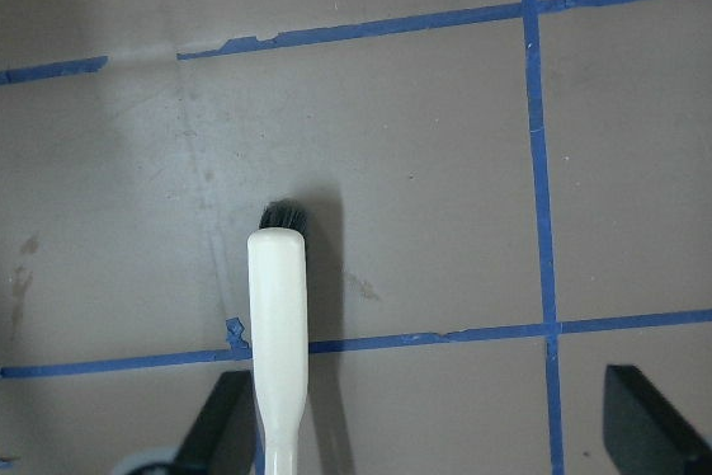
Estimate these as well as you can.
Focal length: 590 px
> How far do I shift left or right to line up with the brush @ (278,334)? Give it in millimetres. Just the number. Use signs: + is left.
+83
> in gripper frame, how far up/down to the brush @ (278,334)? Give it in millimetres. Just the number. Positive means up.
-83
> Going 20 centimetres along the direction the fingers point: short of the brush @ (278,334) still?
Yes.
